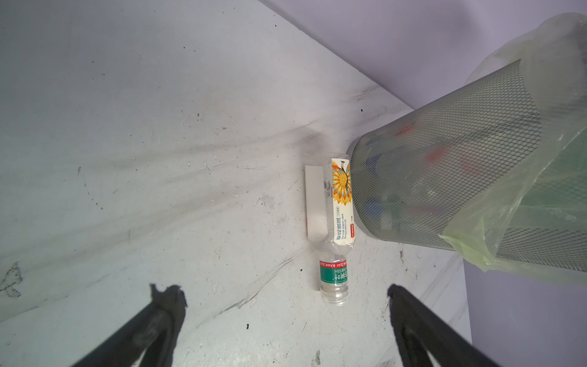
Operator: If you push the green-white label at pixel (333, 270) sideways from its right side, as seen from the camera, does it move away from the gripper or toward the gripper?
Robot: toward the gripper
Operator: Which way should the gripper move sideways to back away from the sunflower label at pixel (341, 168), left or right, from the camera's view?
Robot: left
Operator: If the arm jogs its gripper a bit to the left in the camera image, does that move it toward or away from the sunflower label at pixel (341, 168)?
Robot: away from
